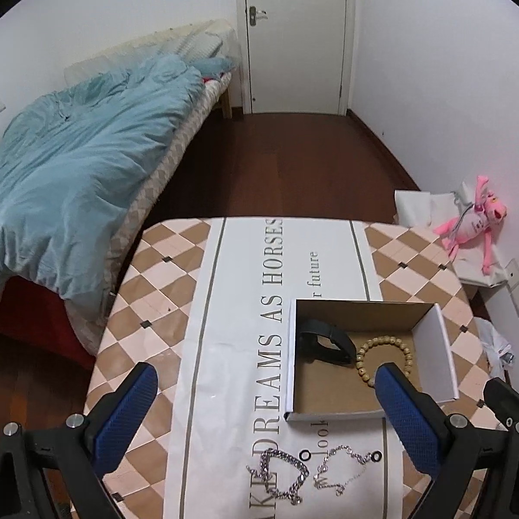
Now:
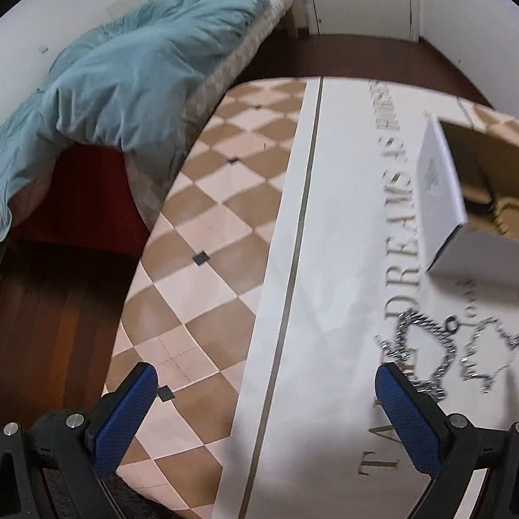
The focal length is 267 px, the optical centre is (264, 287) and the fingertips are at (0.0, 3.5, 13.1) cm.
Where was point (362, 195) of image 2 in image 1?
[240, 359]
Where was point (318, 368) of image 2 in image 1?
[211, 485]
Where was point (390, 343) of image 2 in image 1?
[255, 470]
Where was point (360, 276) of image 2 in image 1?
[236, 426]
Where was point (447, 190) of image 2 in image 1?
[287, 373]
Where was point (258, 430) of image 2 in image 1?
out of view
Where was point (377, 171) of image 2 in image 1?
[255, 333]
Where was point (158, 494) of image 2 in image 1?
out of view
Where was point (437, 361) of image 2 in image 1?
[293, 479]
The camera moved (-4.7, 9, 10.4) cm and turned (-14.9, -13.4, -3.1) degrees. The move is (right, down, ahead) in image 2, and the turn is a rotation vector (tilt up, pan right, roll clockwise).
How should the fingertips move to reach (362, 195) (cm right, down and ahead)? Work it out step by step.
Same point in image 1: (240, 359)
Lens distortion: too large to triangulate
Estimated depth ≈ 22.4 cm
Right of the camera ≈ 9.0 cm
Down from the camera ≈ -8.4 cm
From the fingertips = (right, down, depth) - fingertips = (9.0, -8.4, 22.4) - (0.0, 3.5, 13.1) = (9.0, -11.9, 9.3) cm
Is that point where the fingertips would close? no
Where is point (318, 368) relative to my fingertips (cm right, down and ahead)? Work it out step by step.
Same point in image 1: (211, 485)
Lens distortion: too large to triangulate
Estimated depth ≈ 17.9 cm
Right of the camera ≈ 3.8 cm
Down from the camera ≈ 5.8 cm
From the fingertips = (right, down, depth) - fingertips = (3.8, 5.8, 17.9) - (0.0, 3.5, 13.1) = (3.8, 2.3, 4.8) cm
Is that point where the fingertips would close? no
